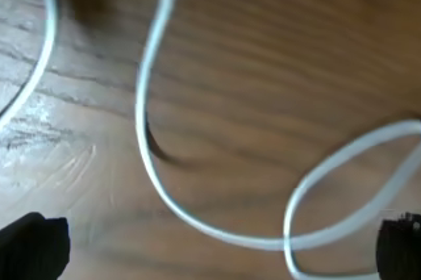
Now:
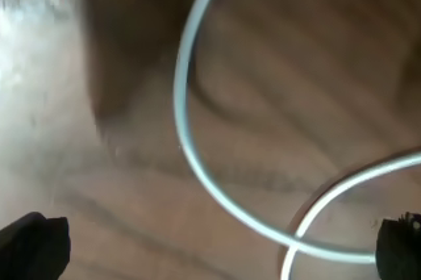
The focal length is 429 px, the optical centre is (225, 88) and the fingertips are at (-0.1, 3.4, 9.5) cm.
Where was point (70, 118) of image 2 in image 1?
[86, 199]
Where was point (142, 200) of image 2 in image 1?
[159, 240]
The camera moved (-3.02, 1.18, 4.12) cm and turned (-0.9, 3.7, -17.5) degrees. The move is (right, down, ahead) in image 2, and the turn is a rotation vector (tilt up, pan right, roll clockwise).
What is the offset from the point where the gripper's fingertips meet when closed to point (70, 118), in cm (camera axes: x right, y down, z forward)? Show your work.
In image 1: (86, 199)
Lens distortion: small
Without the rotation = (86, 199) rotated by (0.9, -3.7, 17.5) degrees = (29, 143)
Shift in x = 29 - 70 = -41 px
Pixels from centre = 29 - 225 = -196 px
Depth = (focal length · move right - pixels from centre · move ahead) / shift = (429 · (-3.02) - (-196) · 4.12) / (-41) = (-1295.58 - (-807.52)) / (-41) = -488.06 / (-41) = 11.9 cm
Right of the camera = (x - centre x) · depth / focal length = (70 - 225) · 11.9 / 429 = -4.3 cm
Down from the camera = (y - centre y) · depth / focal length = (118 - 88) · 11.9 / 429 = 0.8 cm
From the fingertips = (right, down, depth) - fingertips = (-4.3, 0.8, 11.9) - (-0.1, 3.4, 9.5) = (-4.2, -2.6, 2.4) cm
If I closed now, would that point be between the fingertips? no
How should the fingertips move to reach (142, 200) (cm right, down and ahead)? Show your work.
In image 1: (159, 240)
Lens distortion: small
Without the rotation = (159, 240) rotated by (0.9, -3.7, 17.5) degrees = (89, 204)
Shift in x = 89 - 142 = -53 px
Pixels from centre = 89 - 225 = -136 px
Depth = (focal length · move right - pixels from centre · move ahead) / shift = (429 · (-3.02) - (-136) · 4.12) / (-53) = (-1295.58 - (-560.32)) / (-53) = -735.26 / (-53) = 13.9 cm
Right of the camera = (x - centre x) · depth / focal length = (142 - 225) · 13.9 / 429 = -2.7 cm
Down from the camera = (y - centre y) · depth / focal length = (200 - 88) · 13.9 / 429 = 3.6 cm
From the fingertips = (right, down, depth) - fingertips = (-2.7, 3.6, 13.9) - (-0.1, 3.4, 9.5) = (-2.6, 0.2, 4.4) cm
If I closed now, would that point be between the fingertips? no
